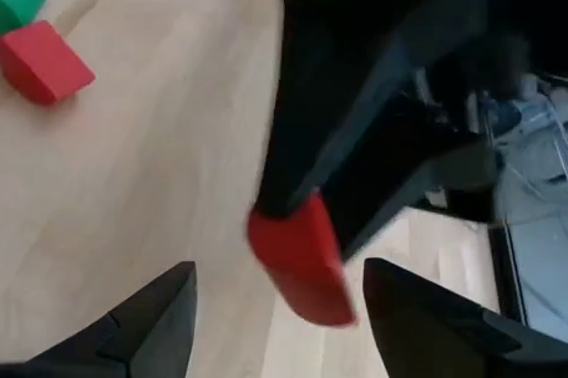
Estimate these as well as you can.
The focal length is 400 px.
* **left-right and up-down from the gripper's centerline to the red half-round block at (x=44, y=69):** 4.3 inches to the left, 1.9 inches up
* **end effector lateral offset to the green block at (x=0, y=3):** 4.9 inches to the left
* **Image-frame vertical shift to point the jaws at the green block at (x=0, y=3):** up
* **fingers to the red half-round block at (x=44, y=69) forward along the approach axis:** 4.5 inches
